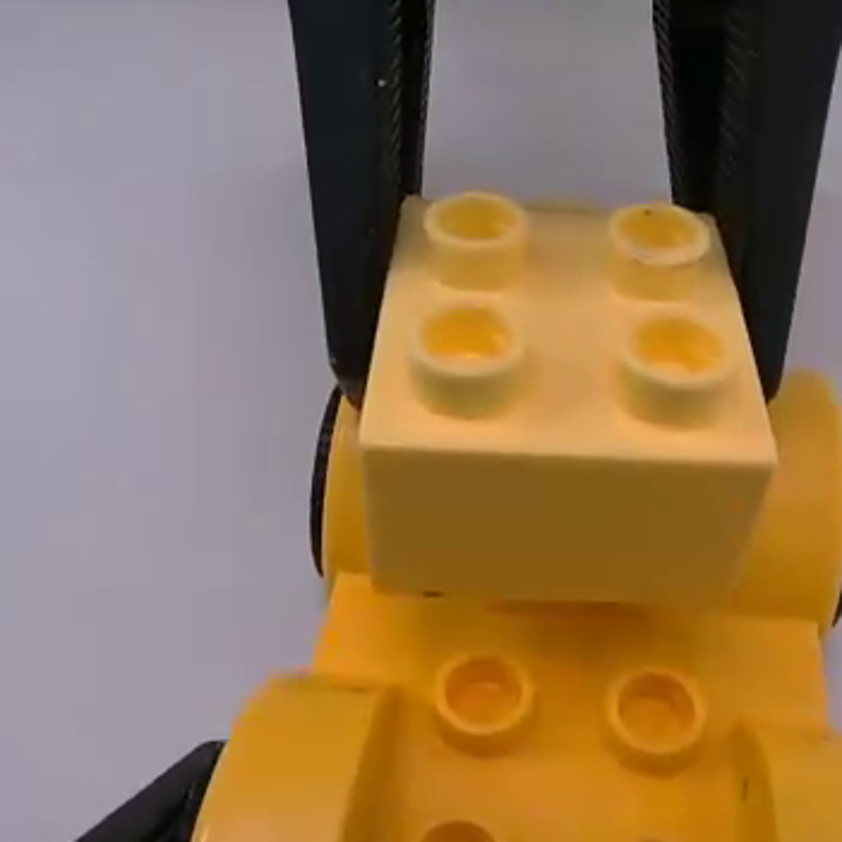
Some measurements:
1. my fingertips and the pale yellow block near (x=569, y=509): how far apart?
0.033 meters
